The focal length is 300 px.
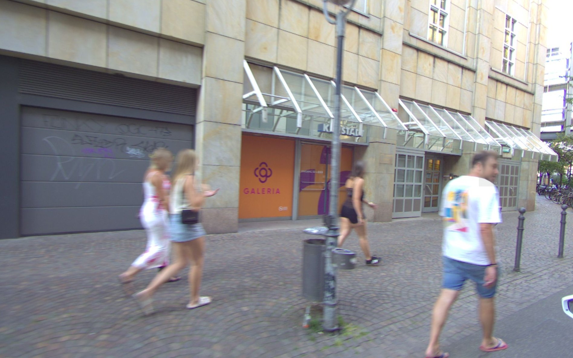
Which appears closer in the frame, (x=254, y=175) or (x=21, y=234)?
(x=21, y=234)

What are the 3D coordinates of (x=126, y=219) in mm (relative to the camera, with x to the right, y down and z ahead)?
(-1955, 478, 3650)

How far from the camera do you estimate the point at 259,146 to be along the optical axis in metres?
8.18

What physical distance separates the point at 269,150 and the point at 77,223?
4690mm

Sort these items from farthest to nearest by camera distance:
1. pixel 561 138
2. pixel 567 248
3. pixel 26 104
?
1. pixel 561 138
2. pixel 567 248
3. pixel 26 104

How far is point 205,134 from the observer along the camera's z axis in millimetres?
6292

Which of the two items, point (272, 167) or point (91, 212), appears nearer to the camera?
point (91, 212)

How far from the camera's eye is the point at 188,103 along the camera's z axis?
673cm

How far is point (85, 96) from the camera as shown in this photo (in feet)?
18.9

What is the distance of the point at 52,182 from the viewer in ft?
18.7

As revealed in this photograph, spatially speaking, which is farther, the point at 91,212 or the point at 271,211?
the point at 271,211

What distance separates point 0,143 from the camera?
5180 millimetres

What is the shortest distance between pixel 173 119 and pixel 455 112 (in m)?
10.0

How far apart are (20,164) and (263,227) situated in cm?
532

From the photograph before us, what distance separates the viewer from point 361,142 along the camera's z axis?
9.19m

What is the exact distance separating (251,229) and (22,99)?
5286mm

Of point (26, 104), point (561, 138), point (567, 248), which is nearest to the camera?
point (26, 104)

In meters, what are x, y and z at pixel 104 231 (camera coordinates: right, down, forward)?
(-3.66, 1.03, 6.02)

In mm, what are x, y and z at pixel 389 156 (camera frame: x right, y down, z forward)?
(3248, -694, 9357)

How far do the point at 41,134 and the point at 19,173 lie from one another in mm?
761

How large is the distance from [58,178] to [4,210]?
3.08 ft

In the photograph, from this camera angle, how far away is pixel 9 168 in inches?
208

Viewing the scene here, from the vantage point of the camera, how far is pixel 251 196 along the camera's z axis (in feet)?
26.7
